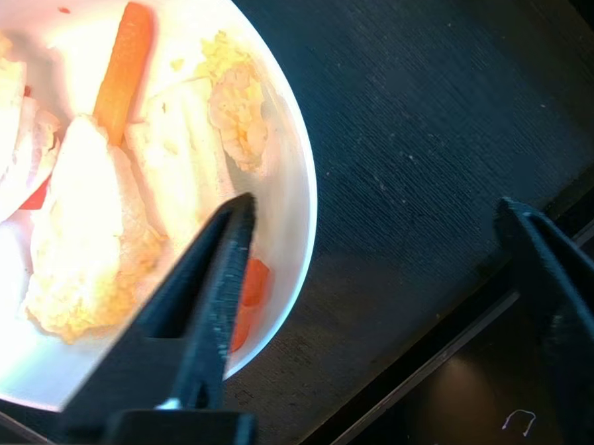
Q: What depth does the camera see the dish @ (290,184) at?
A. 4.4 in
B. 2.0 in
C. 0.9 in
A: A
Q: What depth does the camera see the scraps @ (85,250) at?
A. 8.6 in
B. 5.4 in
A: B
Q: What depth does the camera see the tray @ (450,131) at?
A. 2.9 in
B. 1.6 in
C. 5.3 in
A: C
